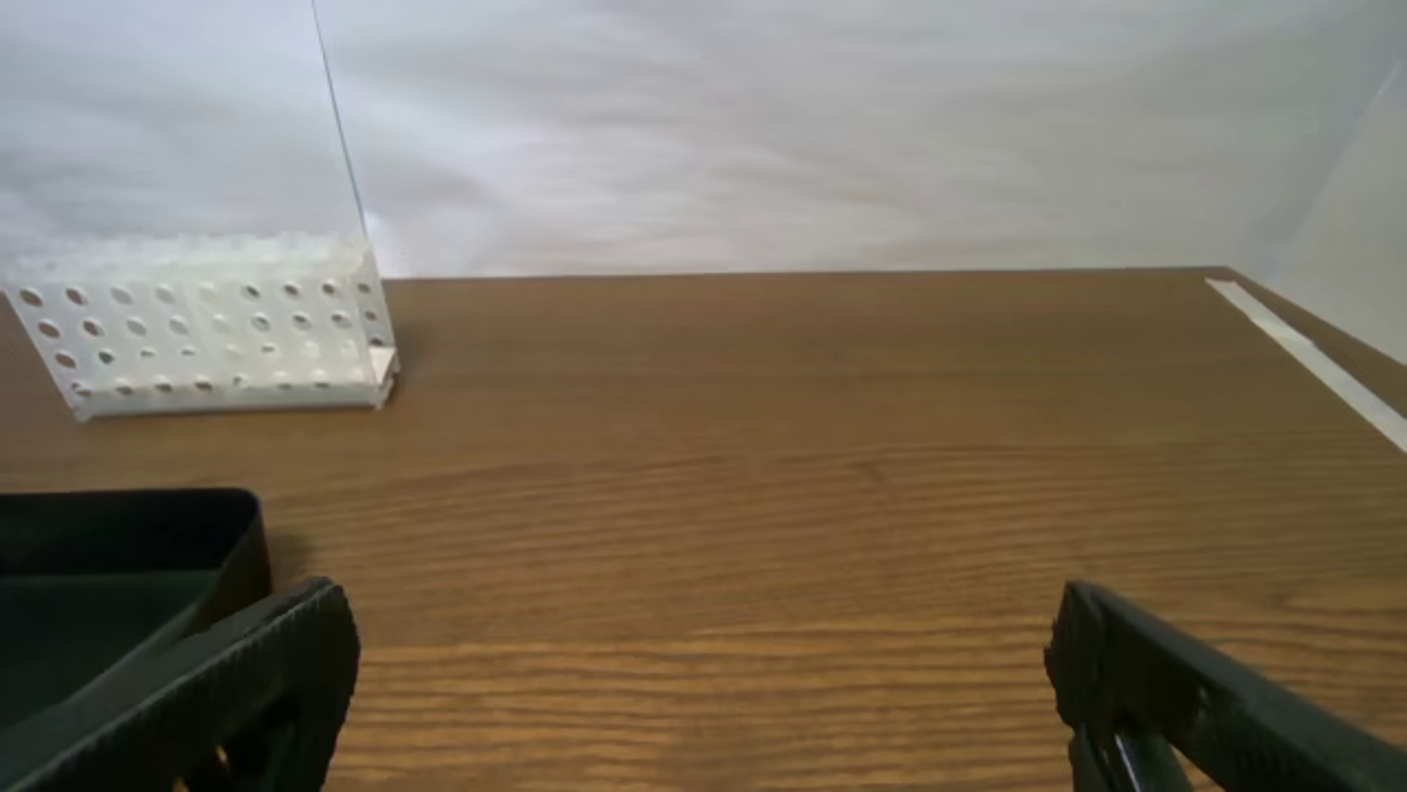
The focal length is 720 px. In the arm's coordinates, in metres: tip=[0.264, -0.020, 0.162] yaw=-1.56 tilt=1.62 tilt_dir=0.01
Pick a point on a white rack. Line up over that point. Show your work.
White rack: pixel (179, 322)
Spot straight below the gripper: below the image
Gap right in the image: about -0.315 m
Gap up in the image: about 0.282 m
Image right, in the arm's axes = (cos(yaw), sin(yaw)) = (cos(-1.56), sin(-1.56)) = (0.011, -1.000)
Image up, in the arm's axes = (-sin(yaw), cos(yaw)) = (1.000, 0.011)
Move = gap right * image right + gap up * image up = -0.315 * (0.011, -1.000) + 0.282 * (1.000, 0.011) = (0.279, 0.318) m
New position = tip + move = (0.264, -0.020) + (0.279, 0.318) = (0.543, 0.298) m
Length of the move = sqrt(0.279^2 + 0.318^2) = 0.423 m
Lined up already (within 0.02 m)? 0.423 >= 0.02, so no
